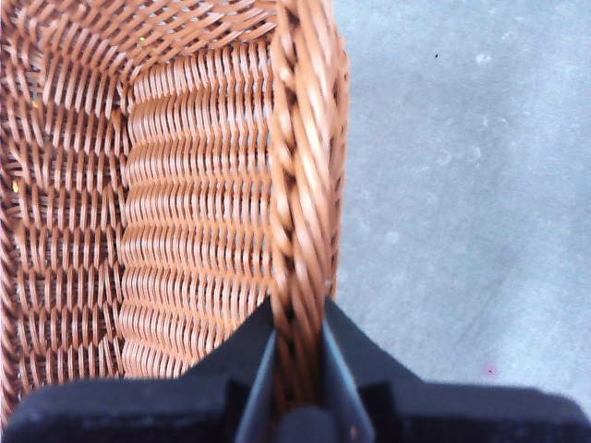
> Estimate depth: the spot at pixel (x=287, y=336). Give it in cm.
Maybe 10.3 cm.
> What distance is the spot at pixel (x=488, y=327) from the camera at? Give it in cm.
32.8 cm.
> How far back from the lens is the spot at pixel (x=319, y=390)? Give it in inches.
4.2 in, roughly.
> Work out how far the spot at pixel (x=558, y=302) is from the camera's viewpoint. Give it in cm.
Estimated at 32.3 cm.
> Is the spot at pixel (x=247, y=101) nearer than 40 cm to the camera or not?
yes
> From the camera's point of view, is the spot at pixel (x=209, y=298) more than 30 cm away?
no
